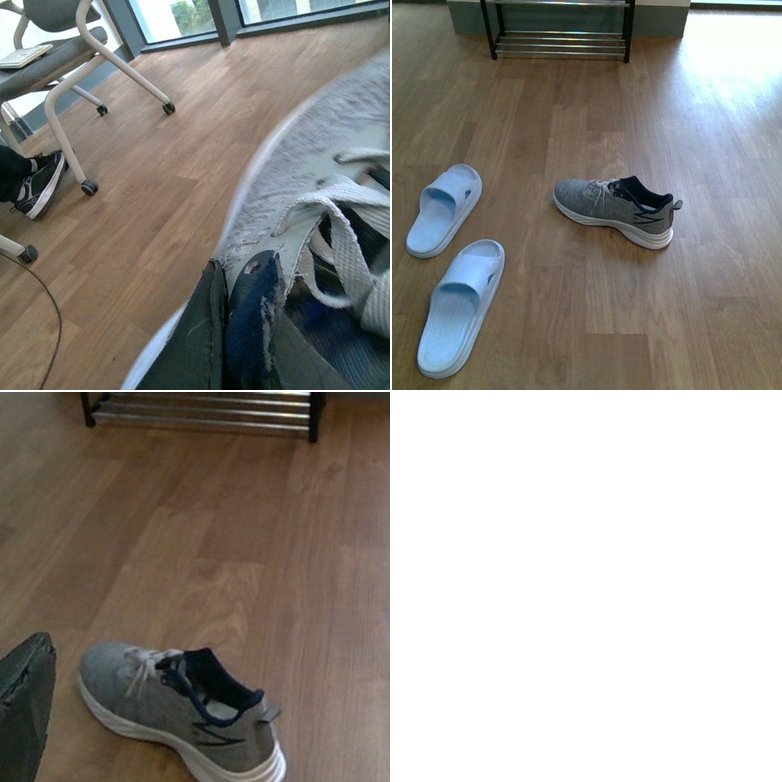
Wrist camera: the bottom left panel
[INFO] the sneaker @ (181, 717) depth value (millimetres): 605
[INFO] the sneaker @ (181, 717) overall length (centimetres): 25.8
